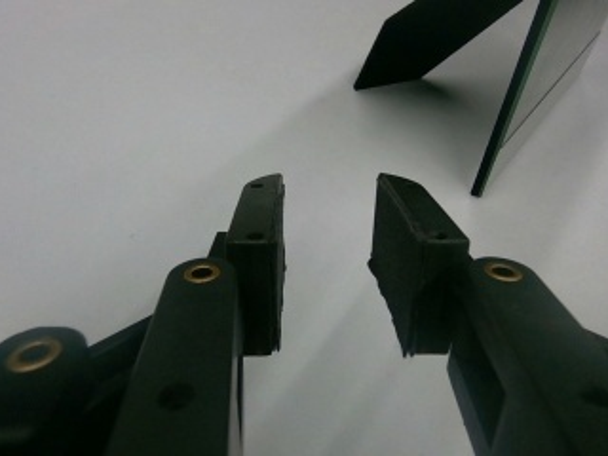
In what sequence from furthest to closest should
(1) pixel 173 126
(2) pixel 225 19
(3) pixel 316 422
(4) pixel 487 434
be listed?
(2) pixel 225 19 → (1) pixel 173 126 → (3) pixel 316 422 → (4) pixel 487 434

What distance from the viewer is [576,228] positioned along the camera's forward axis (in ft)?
0.665

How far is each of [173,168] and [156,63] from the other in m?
0.078

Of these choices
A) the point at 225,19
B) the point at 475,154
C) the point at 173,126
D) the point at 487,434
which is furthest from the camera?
the point at 225,19

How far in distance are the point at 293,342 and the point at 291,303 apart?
16 mm

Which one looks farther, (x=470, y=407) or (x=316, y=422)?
(x=316, y=422)

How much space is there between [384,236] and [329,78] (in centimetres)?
16.6

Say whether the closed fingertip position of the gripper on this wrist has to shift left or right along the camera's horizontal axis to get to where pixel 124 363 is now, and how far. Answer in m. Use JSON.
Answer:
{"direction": "left", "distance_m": 0.035}

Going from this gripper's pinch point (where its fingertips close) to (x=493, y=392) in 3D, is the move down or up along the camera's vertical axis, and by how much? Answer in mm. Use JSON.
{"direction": "down", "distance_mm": 30}

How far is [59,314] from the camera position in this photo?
0.463 ft

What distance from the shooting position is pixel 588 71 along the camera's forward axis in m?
0.295

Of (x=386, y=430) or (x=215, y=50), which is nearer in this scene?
(x=386, y=430)

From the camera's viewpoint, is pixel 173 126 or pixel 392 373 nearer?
pixel 392 373

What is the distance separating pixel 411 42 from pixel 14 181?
204 millimetres

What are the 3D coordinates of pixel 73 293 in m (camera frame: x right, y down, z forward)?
(-0.082, 0.023, 0.146)

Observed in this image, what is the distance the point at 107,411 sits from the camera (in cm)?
6.3

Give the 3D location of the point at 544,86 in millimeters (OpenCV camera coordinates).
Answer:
(121, -71, 206)

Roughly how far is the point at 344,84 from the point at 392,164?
0.211ft

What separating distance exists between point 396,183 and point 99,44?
207 millimetres

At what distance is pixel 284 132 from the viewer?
0.689 ft

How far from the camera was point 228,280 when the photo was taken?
0.076m

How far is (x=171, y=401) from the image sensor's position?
0.054 metres

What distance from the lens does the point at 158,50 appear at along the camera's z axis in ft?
0.764

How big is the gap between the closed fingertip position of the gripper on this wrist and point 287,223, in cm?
7.1

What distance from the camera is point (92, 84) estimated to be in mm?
209

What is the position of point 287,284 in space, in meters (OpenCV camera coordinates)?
(-0.006, 0.022, 0.162)

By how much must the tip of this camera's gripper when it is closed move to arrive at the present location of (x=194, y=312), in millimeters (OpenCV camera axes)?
(-23, 18, -40)
